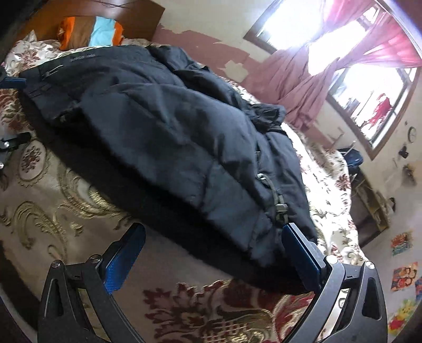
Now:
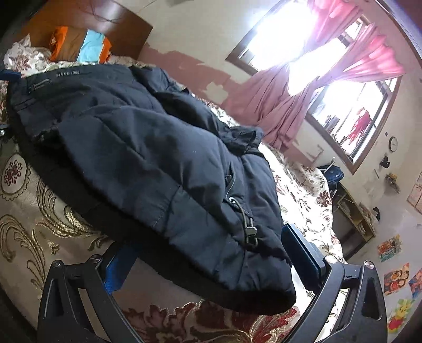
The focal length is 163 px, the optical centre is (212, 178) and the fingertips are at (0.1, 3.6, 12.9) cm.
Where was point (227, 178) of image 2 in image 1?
[256, 154]
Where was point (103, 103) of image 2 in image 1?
[125, 81]
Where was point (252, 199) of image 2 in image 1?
[280, 176]
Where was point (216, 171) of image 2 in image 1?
[248, 147]
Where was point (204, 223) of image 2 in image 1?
[239, 198]
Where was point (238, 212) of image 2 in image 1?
[267, 188]
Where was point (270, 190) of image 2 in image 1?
[295, 169]
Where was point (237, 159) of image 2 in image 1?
[263, 136]
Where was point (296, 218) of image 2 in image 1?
[317, 199]
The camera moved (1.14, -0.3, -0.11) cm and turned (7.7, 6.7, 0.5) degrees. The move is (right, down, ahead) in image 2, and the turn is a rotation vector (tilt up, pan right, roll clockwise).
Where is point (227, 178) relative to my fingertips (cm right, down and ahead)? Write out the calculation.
Match in image 1: (256, 154)
Lens distortion: small
Corrected for the turn = (256, 154) rotated by (-7.7, -6.7, -0.5) degrees = (236, 176)
Shift in x = 236 − 227 = 9 px, too small to triangulate
Depth by eye ≈ 19.2 cm
Right of the camera = (x − centre x) × depth ÷ focal length = (227 − 212) × 19.2 ÷ 163 = 1.8 cm
Down from the camera = (y − centre y) × depth ÷ focal length = (178 − 178) × 19.2 ÷ 163 = 0.0 cm
Offset = (right, down, depth) − fingertips = (1.8, 0.0, 19.2) − (0.1, 3.6, 12.9) = (1.7, -3.6, 6.3) cm
Between the fingers? no
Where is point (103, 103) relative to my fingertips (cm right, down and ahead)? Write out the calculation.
Match in image 1: (125, 81)
Lens distortion: too large to triangulate
Depth by eye ≈ 16.9 cm
Right of the camera ≈ -15.0 cm
Down from the camera ≈ -10.4 cm
Offset = (right, down, depth) − fingertips = (-15.0, -10.4, 16.9) − (0.1, 3.6, 12.9) = (-15.1, -14.0, 4.0) cm
Between the fingers? no
